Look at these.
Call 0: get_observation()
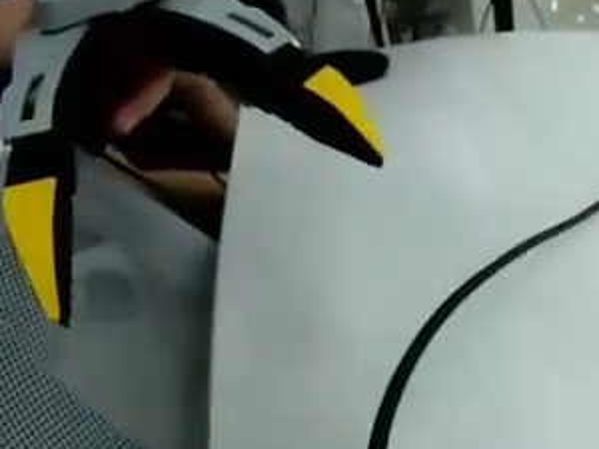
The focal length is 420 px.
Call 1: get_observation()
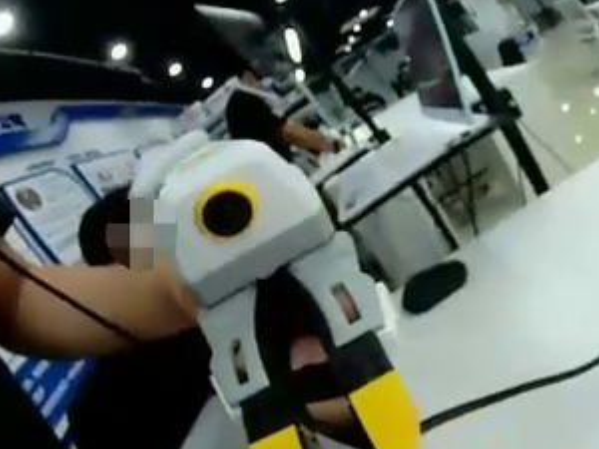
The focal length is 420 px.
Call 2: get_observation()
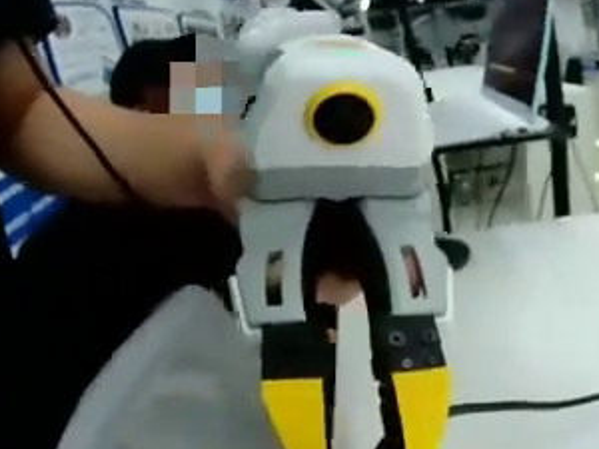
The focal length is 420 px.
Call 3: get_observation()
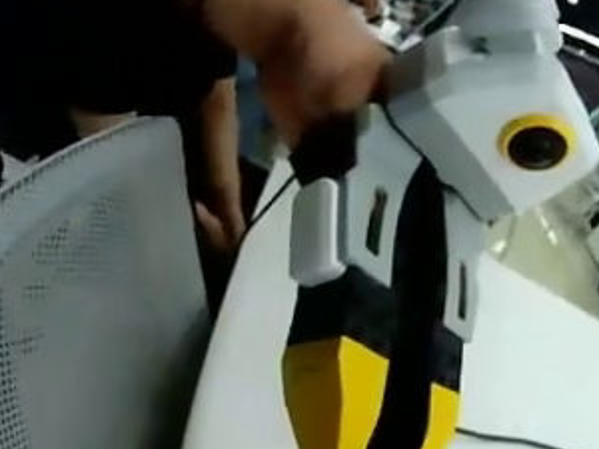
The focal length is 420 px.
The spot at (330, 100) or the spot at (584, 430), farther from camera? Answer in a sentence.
The spot at (584, 430) lies farther out.

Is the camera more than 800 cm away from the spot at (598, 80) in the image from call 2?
No

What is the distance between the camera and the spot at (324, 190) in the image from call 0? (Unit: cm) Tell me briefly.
Estimated at 33.0 cm.

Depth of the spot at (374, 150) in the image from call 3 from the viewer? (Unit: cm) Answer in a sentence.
The depth is 14.2 cm.

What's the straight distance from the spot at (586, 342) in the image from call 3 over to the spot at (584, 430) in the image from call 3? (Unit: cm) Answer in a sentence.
I'd say 22.7 cm.

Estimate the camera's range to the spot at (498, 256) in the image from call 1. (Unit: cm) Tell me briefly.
About 51.9 cm from the camera.

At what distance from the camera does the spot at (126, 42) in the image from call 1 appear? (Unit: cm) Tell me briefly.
Approximately 310.9 cm.

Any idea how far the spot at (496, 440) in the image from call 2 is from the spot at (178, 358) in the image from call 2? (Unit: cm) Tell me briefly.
Close to 25.6 cm.

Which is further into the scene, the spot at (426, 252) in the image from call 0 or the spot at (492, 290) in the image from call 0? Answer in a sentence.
The spot at (426, 252) in the image from call 0 is the more distant one.

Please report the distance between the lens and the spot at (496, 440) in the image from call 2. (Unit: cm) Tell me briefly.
27.1 cm from the camera.

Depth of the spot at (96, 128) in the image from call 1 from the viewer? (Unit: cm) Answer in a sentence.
I'd say 250.7 cm.

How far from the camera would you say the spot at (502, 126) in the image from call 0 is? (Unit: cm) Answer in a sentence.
The camera is 33.2 cm from the spot at (502, 126) in the image from call 0.

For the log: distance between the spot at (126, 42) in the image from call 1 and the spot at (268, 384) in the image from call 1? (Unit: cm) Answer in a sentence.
My estimate is 366.5 cm.

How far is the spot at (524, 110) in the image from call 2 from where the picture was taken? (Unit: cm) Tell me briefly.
Approximately 55.2 cm.

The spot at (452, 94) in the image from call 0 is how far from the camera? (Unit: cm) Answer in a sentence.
Its depth is about 39.0 cm.

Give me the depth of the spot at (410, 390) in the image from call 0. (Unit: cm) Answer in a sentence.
I'd say 19.3 cm.

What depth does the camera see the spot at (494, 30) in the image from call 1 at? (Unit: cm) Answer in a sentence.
The camera is 476.6 cm from the spot at (494, 30) in the image from call 1.

